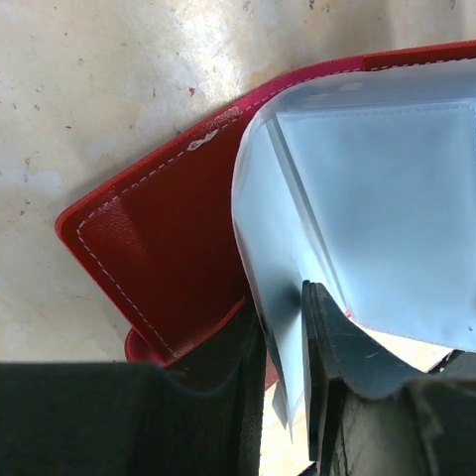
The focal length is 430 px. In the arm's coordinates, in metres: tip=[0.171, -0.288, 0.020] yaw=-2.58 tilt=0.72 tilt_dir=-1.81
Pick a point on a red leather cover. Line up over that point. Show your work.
Red leather cover: at (147, 230)
Going straight down, the gripper lands at: (289, 293)
Error right in the image ≈ -0.044 m
Error up in the image ≈ 0.031 m
Image right, in the arm's axes = (cos(yaw), sin(yaw)) = (cos(-2.58), sin(-2.58)) = (-0.846, -0.533)
Image up, in the arm's axes = (-sin(yaw), cos(yaw)) = (0.533, -0.846)
Move = error right × image right + error up × image up = -0.044 × (-0.846, -0.533) + 0.031 × (0.533, -0.846) = (0.054, -0.003) m
Target = tip + move = (0.171, -0.288) + (0.054, -0.003) = (0.225, -0.291) m
Length of the move = √(0.054² + (-0.003)²) = 0.054 m
Lined up before moving (within 0.02 m)? 0.054 ≥ 0.02, so no
